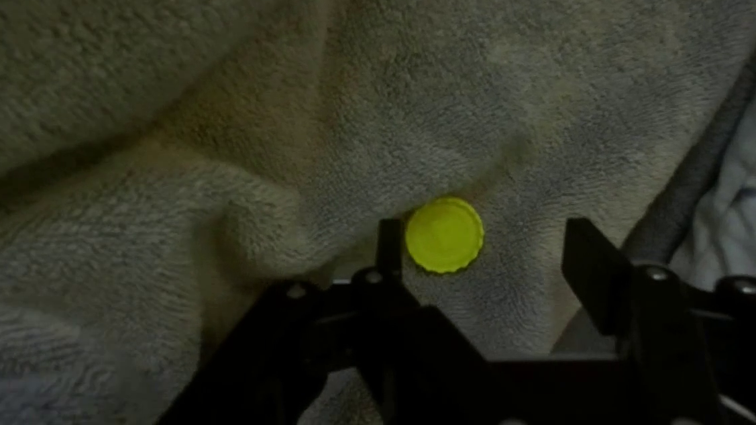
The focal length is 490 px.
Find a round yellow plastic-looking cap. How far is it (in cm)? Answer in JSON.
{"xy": [445, 225], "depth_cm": 18.9}
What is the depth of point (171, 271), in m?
0.128
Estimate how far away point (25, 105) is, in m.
0.096
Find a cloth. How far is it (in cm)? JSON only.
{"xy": [237, 95], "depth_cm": 14.2}
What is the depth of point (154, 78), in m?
0.113
